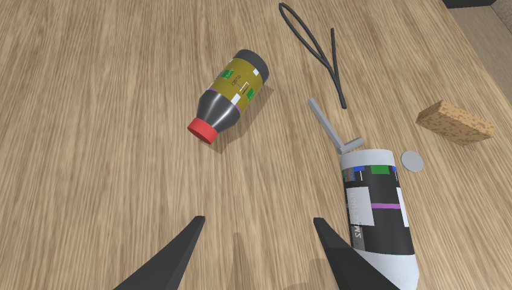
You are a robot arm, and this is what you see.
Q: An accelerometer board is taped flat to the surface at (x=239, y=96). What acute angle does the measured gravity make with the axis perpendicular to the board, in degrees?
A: 45 deg.
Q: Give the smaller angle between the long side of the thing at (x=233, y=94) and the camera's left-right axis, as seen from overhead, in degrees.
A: 59 deg.
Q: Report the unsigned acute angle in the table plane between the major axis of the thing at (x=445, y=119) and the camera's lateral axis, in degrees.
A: 32 deg.
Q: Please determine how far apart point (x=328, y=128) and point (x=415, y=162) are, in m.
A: 0.11 meters.
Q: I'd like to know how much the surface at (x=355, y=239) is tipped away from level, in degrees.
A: 82 deg.
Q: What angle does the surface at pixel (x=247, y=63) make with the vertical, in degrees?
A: 81 deg.
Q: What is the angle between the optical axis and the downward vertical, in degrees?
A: 19 deg.
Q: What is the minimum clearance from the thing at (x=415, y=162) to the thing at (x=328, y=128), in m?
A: 0.05 meters.
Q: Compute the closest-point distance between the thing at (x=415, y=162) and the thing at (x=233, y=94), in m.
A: 0.18 meters.
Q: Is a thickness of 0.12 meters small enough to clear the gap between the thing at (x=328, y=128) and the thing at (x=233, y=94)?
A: No.
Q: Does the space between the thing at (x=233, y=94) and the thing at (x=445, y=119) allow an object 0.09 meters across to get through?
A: Yes.
